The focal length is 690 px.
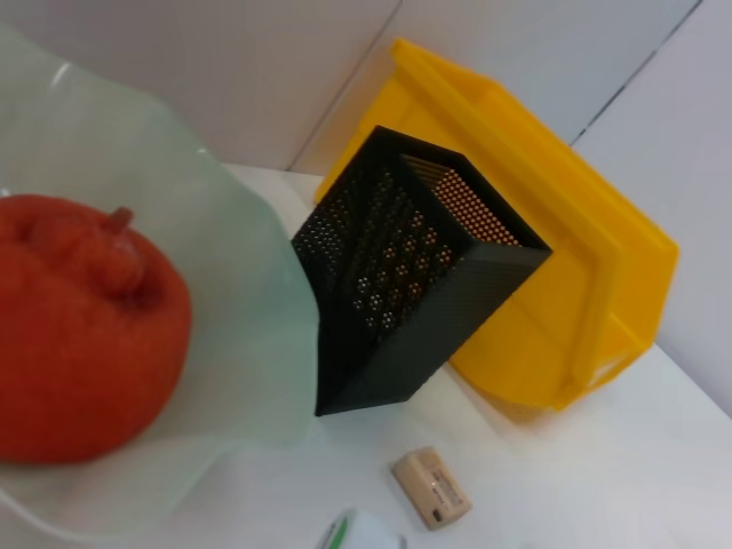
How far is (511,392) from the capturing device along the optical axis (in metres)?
0.390

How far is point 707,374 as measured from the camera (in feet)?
2.333

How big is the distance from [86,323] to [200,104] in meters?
0.223

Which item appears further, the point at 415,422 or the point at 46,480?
the point at 415,422

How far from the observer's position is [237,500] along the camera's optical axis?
24.8 cm

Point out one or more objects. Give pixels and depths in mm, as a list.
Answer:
- pen holder (412,287): 278 mm
- bin (549,229): 366 mm
- eraser (431,488): 298 mm

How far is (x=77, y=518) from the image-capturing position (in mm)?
161

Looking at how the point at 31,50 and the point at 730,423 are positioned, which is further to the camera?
the point at 730,423

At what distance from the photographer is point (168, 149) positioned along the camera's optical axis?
299 millimetres

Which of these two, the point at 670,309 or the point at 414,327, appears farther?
the point at 670,309

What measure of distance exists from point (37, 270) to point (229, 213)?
0.366 feet

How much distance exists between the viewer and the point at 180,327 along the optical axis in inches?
8.82

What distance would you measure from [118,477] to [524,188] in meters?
0.261

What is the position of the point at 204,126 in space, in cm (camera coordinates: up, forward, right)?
(8.7, 40.1, -8.8)

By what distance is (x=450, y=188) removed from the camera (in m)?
0.338

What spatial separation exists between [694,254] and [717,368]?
11.7 centimetres

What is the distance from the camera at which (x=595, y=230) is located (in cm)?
34.9

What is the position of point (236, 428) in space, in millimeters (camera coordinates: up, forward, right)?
(-44, 203, -35)
